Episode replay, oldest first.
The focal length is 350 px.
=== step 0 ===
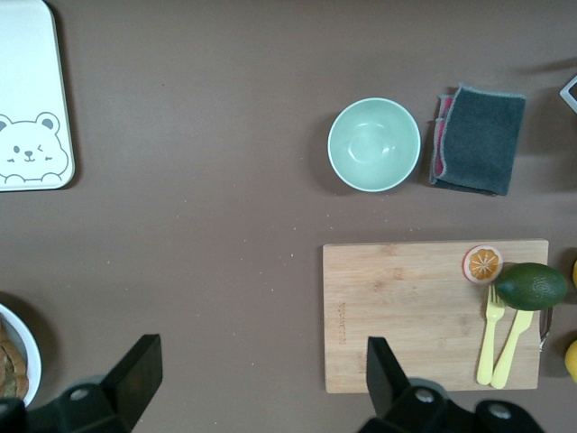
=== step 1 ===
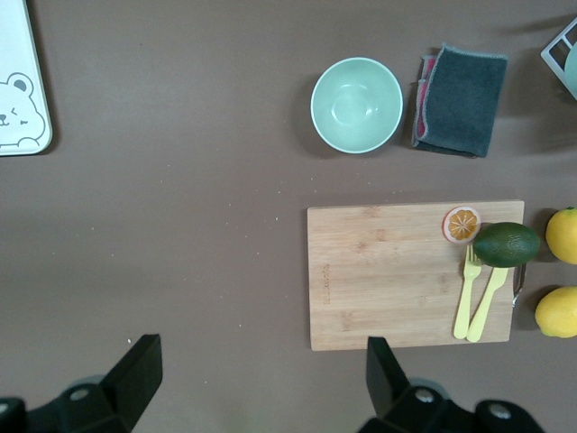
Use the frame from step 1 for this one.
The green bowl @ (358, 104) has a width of 12.0 cm.
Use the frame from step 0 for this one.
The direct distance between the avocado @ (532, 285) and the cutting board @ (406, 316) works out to 17.1 cm.
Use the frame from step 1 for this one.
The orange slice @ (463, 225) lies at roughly 52.4 cm from the camera.
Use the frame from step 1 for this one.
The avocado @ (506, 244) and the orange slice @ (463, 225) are 6.4 cm apart.
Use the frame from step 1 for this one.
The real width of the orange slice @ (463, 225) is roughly 5.8 cm.
